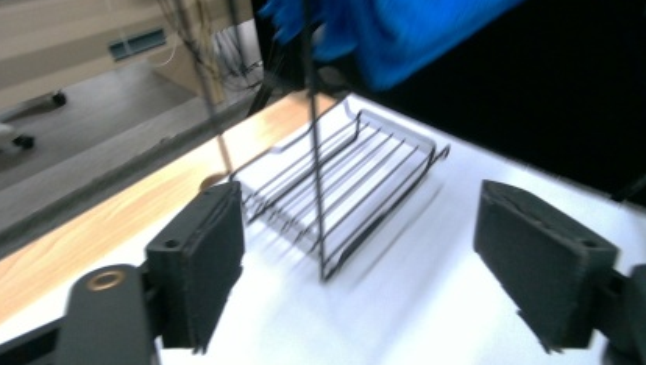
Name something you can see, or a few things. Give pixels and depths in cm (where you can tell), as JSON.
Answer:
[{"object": "rack", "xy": [344, 189], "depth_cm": 39.7}, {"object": "cloth", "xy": [397, 35]}]

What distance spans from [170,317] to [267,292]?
247 mm

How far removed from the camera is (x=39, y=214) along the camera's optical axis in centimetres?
115.0

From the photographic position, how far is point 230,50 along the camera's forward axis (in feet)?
5.51

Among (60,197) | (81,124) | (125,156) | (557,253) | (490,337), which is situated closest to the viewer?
(557,253)

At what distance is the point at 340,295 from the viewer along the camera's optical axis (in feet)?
0.99

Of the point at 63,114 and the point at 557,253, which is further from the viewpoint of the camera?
the point at 63,114

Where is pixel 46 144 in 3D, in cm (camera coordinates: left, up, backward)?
(116.3, 16.1, -141.2)

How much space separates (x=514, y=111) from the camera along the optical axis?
3.824ft

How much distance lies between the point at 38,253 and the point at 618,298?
0.46 m

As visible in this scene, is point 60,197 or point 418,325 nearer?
point 418,325

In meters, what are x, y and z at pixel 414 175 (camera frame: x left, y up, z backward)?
(-0.112, 0.009, -0.414)

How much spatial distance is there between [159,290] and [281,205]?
313 mm

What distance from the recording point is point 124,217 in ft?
1.28

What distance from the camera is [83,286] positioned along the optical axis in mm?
62

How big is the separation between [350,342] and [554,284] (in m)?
0.23

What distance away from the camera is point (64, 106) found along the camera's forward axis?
1613 mm

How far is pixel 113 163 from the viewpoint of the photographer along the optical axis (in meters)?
1.33
